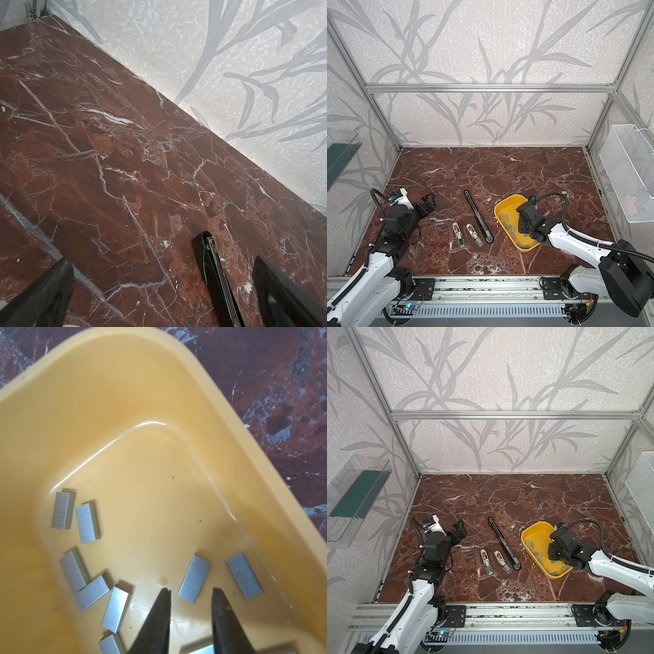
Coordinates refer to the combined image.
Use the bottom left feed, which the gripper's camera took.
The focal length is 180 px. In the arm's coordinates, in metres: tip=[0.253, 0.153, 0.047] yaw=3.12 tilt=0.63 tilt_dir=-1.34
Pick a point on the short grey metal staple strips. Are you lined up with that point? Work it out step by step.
Short grey metal staple strips: pixel (194, 579)
Spot straight below the gripper: (195, 577)
Error right in the picture ≈ -0.001 m
Error up in the picture ≈ -0.001 m
Picture right, in the arm's axes = (cos(yaw), sin(yaw)) = (cos(3.12), sin(3.12)) = (-1.000, 0.022)
Picture up, in the arm's axes = (-sin(yaw), cos(yaw)) = (-0.022, -1.000)
Move = error right · picture right + error up · picture up = -0.001 · (-1.000, 0.022) + (-0.001) · (-0.022, -1.000) = (0.001, 0.001) m
New position = tip + move = (0.253, 0.153) + (0.001, 0.001) = (0.254, 0.154) m
Length of the move = √(0.001² + 0.001²) = 0.001 m
Lined up (within 0.02 m)? 0.001 < 0.02, so yes
